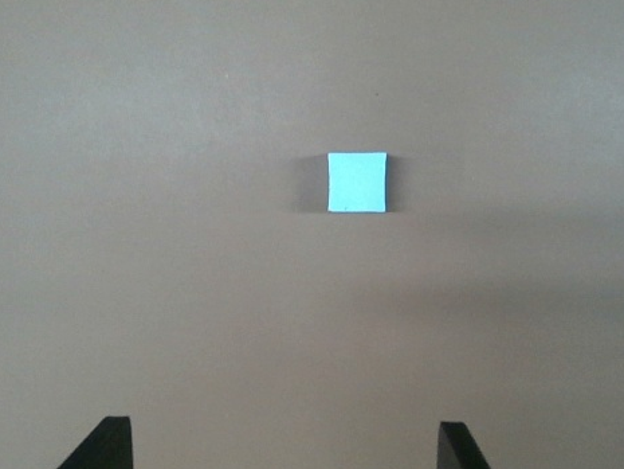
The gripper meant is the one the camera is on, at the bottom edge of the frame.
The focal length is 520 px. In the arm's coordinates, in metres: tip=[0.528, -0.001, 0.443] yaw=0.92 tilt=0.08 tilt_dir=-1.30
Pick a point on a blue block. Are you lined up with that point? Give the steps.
Blue block: at (357, 174)
Spot straight below the gripper: (327, 250)
Gap right in the image: about 0.034 m
Gap up in the image: about 0.087 m
Image right, in the arm's axes = (cos(yaw), sin(yaw)) = (cos(0.92), sin(0.92)) = (0.606, 0.796)
Image up, in the arm's axes = (-sin(yaw), cos(yaw)) = (-0.796, 0.606)
Move = gap right * image right + gap up * image up = 0.034 * (0.606, 0.796) + 0.087 * (-0.796, 0.606) = (-0.049, 0.080) m
New position = tip + move = (0.528, -0.001) + (-0.049, 0.080) = (0.479, 0.079) m
Distance to move = sqrt((-0.049)^2 + 0.080^2) = 0.094 m
Lined up (within 0.02 m)? 0.094 >= 0.02, so no
